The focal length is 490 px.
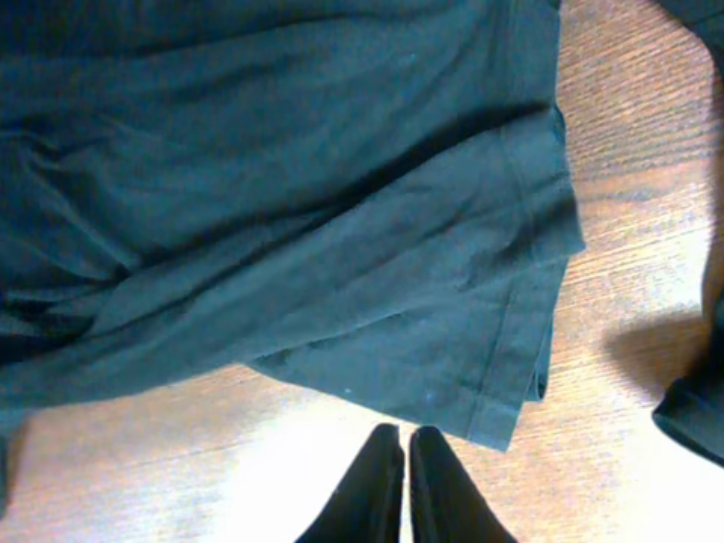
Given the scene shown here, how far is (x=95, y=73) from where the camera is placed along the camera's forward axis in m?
0.324

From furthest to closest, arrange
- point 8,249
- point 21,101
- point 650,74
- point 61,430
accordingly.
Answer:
1. point 61,430
2. point 8,249
3. point 21,101
4. point 650,74

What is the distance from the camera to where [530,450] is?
0.275m

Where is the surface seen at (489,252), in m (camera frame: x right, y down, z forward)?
(0.068, -0.010, 0.255)

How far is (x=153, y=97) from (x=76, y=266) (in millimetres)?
136

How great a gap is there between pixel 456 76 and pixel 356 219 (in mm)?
93

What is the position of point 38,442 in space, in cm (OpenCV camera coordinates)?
(-27.9, 14.9, 44.8)

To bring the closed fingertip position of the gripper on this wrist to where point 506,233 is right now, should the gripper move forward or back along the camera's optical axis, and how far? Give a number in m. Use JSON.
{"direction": "forward", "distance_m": 0.155}

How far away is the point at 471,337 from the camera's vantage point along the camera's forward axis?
27.1cm

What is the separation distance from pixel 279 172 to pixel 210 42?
0.276ft

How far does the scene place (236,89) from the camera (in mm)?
292

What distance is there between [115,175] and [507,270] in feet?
0.857

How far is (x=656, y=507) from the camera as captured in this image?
25.4 centimetres

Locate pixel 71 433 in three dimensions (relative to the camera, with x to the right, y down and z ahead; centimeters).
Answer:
(-24.0, 13.5, 42.7)

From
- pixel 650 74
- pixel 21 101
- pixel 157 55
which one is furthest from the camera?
pixel 21 101

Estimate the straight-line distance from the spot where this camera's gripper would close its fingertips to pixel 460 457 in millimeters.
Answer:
221

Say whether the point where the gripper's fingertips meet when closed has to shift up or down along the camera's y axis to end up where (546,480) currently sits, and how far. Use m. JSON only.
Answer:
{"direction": "down", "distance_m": 0.087}

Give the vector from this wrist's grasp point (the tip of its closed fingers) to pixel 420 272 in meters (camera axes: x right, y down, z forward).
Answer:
(0.025, -0.034, 0.176)

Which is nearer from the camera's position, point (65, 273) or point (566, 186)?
point (566, 186)

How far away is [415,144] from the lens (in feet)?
0.856

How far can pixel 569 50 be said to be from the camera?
22.4 centimetres

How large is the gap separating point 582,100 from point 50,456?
49.8 cm

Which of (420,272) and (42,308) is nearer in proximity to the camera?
(420,272)

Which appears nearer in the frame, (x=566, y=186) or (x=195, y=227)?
(x=566, y=186)

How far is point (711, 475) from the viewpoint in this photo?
240mm

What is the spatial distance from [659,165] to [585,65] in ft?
0.193

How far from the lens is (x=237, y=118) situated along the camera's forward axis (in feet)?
0.971
